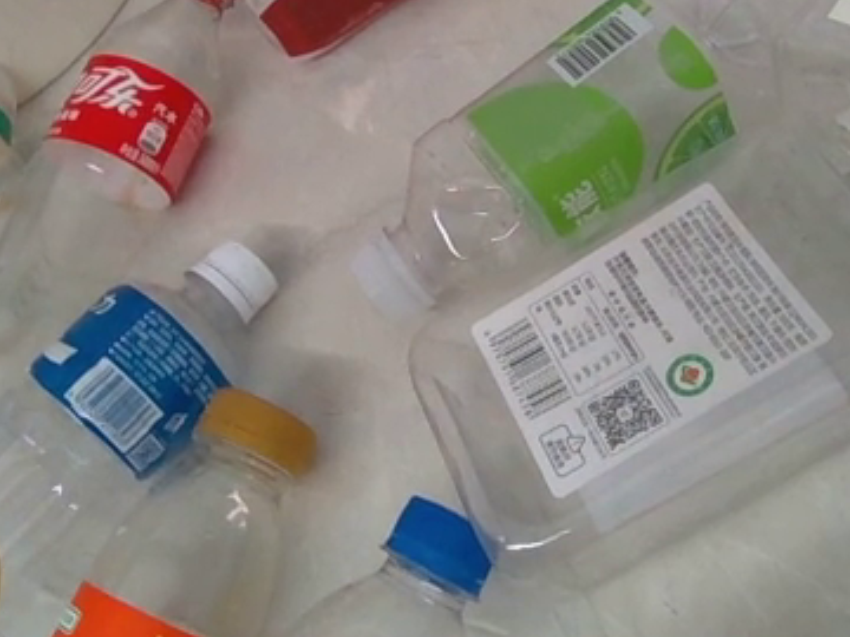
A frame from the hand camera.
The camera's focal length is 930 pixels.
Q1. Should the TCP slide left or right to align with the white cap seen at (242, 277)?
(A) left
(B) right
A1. A

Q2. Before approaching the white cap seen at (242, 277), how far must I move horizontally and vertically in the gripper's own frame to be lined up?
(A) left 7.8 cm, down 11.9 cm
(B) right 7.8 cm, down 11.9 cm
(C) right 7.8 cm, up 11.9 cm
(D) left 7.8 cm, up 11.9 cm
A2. A

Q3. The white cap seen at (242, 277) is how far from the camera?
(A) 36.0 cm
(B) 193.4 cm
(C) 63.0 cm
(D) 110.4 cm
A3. A

